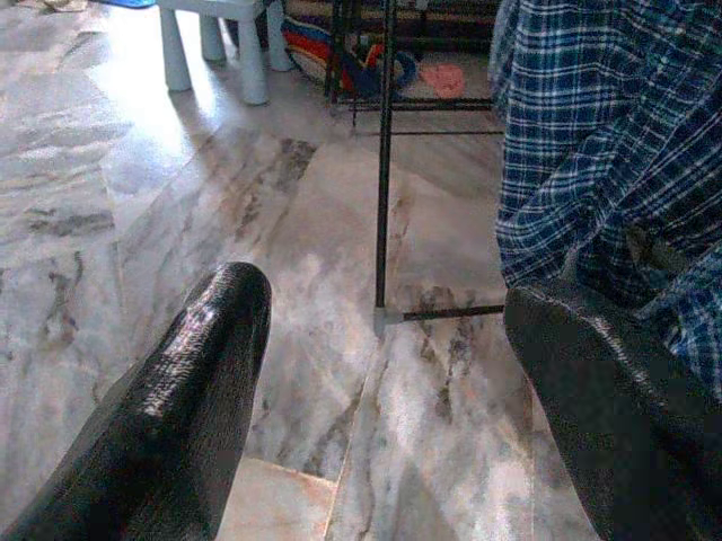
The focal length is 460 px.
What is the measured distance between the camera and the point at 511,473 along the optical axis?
0.726 metres

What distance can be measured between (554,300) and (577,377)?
15 mm

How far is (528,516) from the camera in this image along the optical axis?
0.688 metres

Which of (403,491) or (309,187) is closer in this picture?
(403,491)

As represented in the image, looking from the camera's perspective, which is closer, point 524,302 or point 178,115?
point 524,302

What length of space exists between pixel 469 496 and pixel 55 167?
3.823 feet

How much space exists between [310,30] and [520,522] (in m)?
1.196

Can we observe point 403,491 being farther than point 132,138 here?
No

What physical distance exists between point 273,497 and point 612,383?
71.1 centimetres

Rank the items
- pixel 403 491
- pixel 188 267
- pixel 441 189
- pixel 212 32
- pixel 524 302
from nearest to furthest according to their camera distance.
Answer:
pixel 524 302, pixel 403 491, pixel 188 267, pixel 441 189, pixel 212 32

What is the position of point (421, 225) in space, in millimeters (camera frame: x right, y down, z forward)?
(133, -102, 1072)

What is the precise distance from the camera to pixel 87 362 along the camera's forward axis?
0.793 meters

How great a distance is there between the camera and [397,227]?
106.3 centimetres

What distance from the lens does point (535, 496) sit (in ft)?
2.322

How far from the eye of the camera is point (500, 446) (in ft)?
2.473

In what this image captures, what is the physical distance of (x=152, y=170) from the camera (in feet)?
3.699

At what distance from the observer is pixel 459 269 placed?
99.4 cm

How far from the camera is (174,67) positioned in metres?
1.303

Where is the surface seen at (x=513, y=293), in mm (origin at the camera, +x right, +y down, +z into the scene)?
(33, 5, 102)

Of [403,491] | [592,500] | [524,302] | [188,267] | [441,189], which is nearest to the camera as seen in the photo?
[592,500]

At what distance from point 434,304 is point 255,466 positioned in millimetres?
448

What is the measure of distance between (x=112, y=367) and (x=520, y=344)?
84.9 centimetres

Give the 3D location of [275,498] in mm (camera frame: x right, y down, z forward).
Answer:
(-131, 341, 676)
